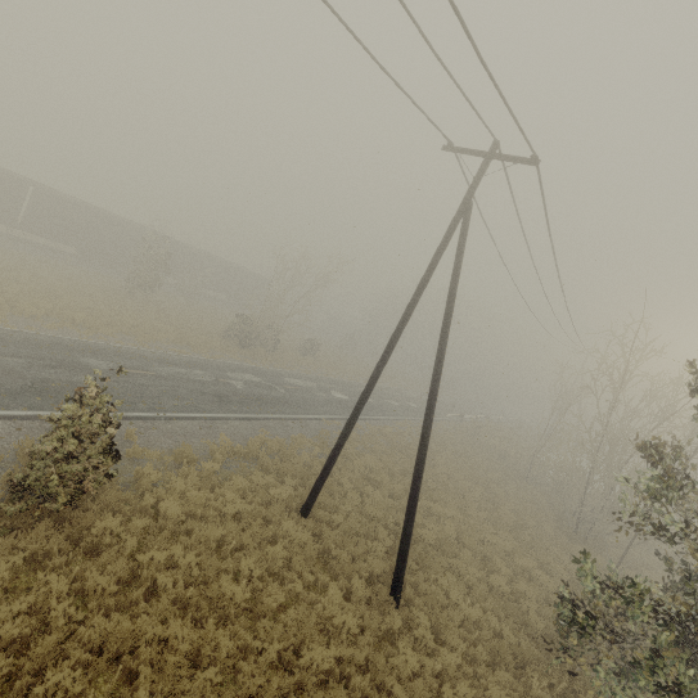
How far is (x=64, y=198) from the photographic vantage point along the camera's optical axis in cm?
3268

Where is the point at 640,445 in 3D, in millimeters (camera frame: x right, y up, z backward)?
(5957, -1958, -8470)

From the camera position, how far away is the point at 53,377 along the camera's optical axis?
46.3 feet

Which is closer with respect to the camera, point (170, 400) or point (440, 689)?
point (440, 689)

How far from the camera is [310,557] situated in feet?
35.9

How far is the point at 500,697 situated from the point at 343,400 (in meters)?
20.2

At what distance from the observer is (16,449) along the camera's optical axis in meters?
10.4

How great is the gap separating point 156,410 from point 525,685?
13.6 m

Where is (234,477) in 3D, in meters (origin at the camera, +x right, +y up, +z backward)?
(-3.51, -3.94, -12.84)

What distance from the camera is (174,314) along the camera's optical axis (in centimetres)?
3275

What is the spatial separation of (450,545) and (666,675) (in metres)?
8.35

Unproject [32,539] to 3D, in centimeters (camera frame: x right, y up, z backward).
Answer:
(-594, -357, -791)

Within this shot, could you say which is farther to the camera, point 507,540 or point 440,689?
point 507,540

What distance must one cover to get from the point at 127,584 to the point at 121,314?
73.4 feet

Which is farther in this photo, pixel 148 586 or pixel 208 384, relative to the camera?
pixel 208 384

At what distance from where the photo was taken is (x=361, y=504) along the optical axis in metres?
15.9

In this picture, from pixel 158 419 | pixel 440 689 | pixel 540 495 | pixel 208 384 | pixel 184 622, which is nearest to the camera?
pixel 184 622

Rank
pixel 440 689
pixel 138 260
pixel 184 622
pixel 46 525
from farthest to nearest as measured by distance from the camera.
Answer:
pixel 138 260, pixel 440 689, pixel 46 525, pixel 184 622

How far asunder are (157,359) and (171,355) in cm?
178

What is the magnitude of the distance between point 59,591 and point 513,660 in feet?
35.3

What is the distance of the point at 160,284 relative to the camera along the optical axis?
1327 inches

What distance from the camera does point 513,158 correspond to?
34.5ft

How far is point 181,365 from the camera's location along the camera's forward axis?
2118 centimetres
